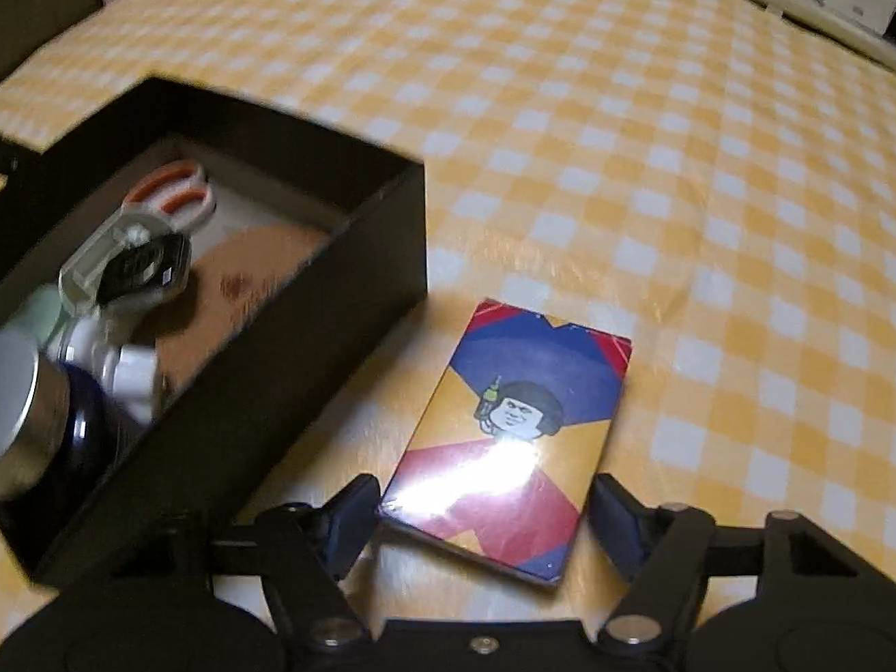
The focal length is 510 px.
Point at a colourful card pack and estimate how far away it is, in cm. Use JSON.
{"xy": [498, 465], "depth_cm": 13.3}
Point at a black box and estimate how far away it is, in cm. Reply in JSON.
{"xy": [210, 447], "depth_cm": 12.7}
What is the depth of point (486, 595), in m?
0.148
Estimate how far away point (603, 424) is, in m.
0.139
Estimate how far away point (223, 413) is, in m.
0.127
